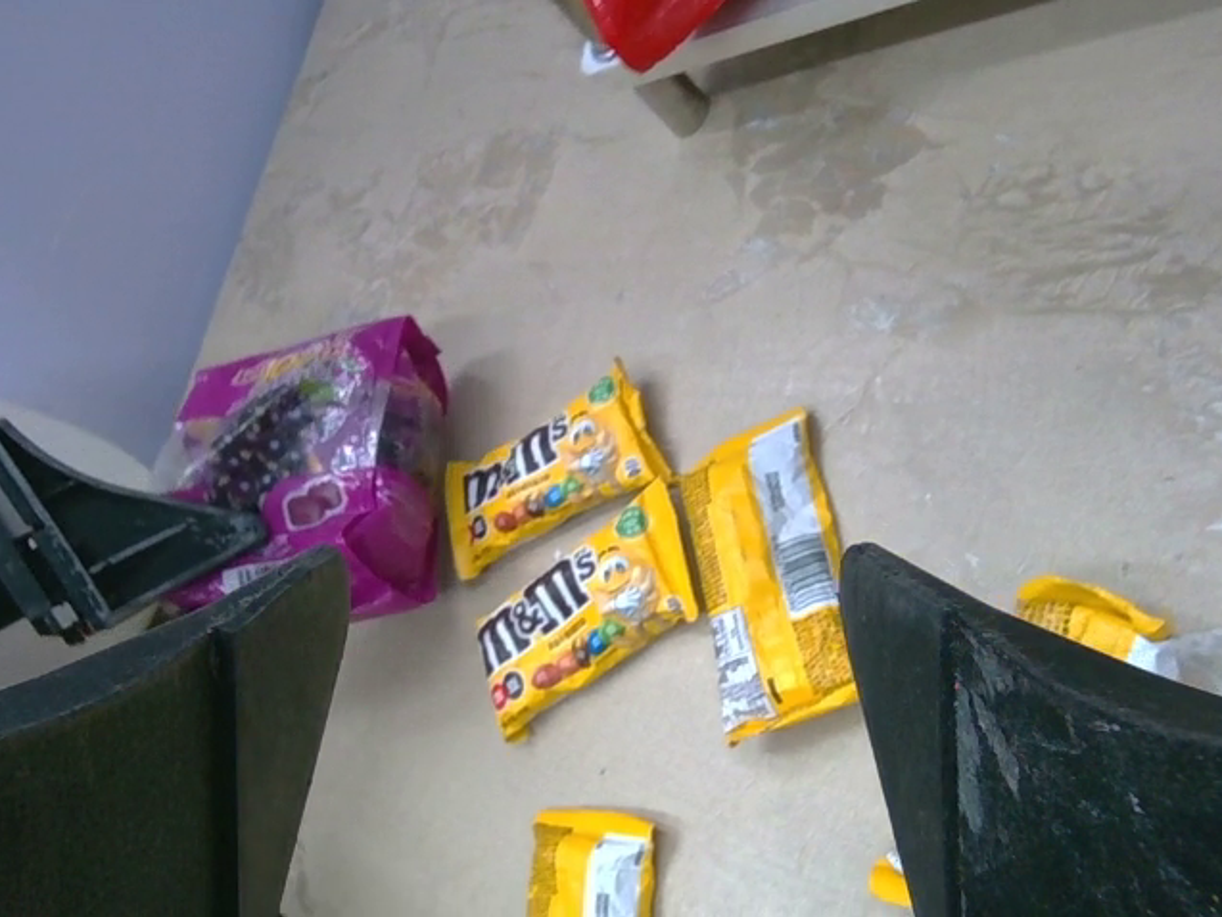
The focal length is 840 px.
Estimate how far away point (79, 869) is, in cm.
7.3
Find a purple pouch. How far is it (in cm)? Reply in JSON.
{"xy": [307, 442], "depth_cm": 40.9}
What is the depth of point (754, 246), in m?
0.386
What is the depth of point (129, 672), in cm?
8.8
